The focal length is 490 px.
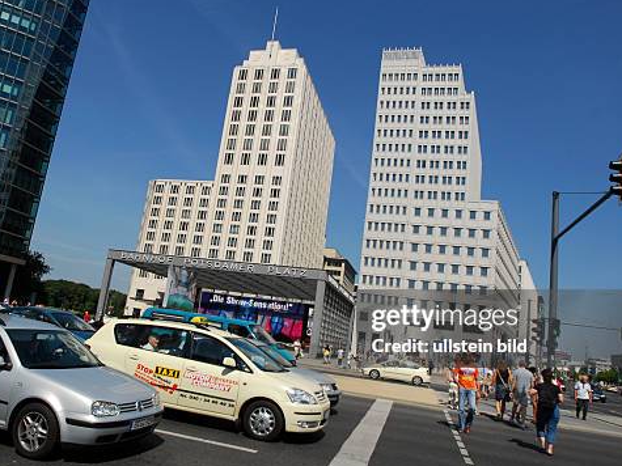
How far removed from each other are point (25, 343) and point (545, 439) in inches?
387

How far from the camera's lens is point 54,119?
66614 mm

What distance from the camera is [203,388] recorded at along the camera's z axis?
838cm

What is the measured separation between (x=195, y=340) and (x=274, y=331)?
2441 inches

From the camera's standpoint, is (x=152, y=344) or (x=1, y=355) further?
(x=152, y=344)

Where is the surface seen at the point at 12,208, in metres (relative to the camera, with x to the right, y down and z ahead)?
(-38.40, -3.10, 61.62)

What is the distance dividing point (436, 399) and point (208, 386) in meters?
13.8

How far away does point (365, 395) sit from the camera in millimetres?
17963

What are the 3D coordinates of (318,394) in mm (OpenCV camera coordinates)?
(126, 2765, 8428)

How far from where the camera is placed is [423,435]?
10.9 m

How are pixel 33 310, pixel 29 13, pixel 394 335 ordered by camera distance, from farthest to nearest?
pixel 394 335 → pixel 29 13 → pixel 33 310

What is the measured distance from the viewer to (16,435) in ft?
18.8

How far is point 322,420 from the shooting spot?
8.32 m

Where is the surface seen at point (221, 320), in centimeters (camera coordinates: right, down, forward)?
(-300, 293, 1643)

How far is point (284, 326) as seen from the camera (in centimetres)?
6904

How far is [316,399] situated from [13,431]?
14.5ft

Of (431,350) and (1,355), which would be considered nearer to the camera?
(1,355)

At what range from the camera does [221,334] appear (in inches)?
349

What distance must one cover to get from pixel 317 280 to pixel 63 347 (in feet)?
145

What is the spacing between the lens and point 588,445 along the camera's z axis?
490 inches

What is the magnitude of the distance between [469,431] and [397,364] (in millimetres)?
18956

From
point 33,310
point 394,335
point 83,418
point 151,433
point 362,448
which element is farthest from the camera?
point 394,335

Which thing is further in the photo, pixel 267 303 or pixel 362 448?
pixel 267 303
